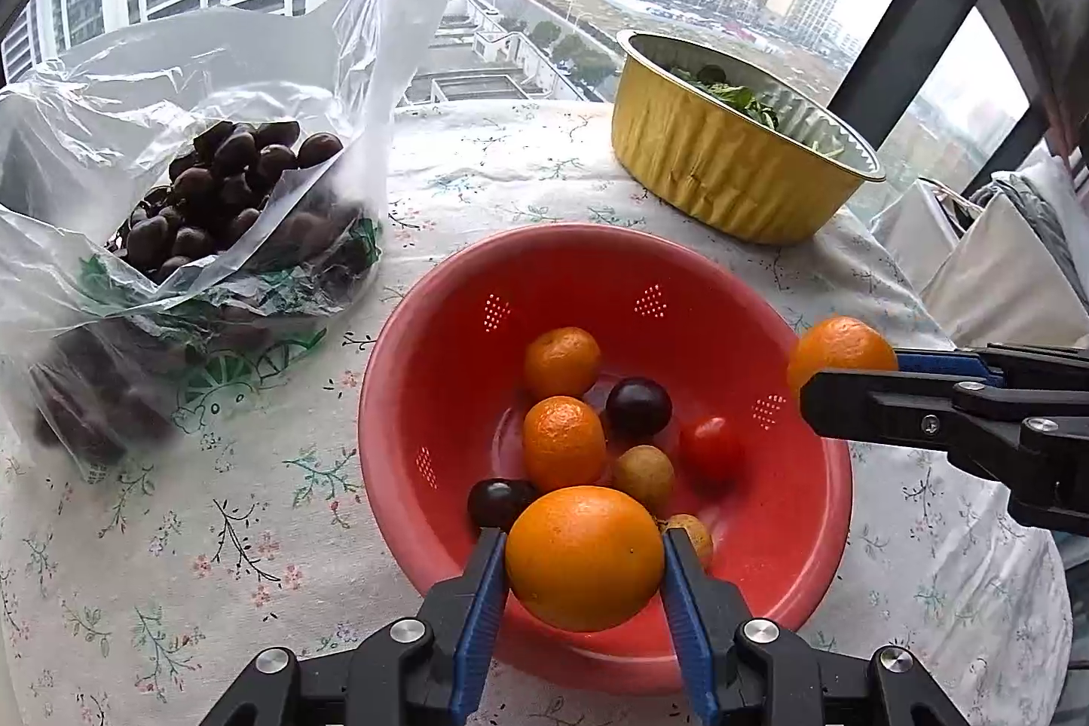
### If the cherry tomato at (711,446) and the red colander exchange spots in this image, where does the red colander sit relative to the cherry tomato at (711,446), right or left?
Right

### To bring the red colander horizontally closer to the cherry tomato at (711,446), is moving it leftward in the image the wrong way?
Yes

